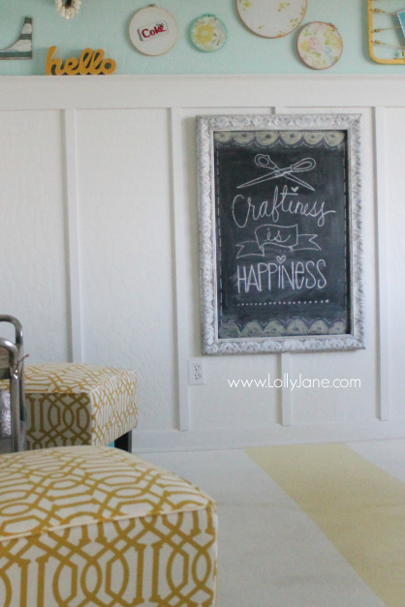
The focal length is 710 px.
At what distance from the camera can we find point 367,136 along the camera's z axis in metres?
3.30

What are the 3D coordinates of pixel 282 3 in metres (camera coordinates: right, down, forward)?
(0.36, -1.37, 3.19)

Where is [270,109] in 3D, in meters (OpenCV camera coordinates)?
(0.31, -0.89, 3.22)

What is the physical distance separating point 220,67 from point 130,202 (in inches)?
29.3

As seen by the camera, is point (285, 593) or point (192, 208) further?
point (192, 208)

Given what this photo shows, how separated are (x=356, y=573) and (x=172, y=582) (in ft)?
2.98

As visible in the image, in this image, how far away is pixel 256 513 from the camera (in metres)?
2.35

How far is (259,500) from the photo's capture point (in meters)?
2.48

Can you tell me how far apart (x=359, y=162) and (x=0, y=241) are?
1.68m

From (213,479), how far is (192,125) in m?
1.56

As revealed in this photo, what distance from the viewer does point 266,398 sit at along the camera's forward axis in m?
3.31

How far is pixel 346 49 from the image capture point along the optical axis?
10.7 feet

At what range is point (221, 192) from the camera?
3.21 metres

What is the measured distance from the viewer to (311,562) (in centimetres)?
195

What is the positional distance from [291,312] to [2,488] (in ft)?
7.48

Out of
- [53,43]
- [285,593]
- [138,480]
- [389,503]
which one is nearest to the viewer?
[138,480]

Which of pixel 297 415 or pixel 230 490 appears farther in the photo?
pixel 297 415

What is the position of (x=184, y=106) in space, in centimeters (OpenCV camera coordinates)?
(-8, -89, 317)

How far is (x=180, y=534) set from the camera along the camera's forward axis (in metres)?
1.12

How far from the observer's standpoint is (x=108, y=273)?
318cm

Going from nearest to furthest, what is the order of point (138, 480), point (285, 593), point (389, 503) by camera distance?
1. point (138, 480)
2. point (285, 593)
3. point (389, 503)

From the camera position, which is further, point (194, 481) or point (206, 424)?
point (206, 424)

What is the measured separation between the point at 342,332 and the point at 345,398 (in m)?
0.31
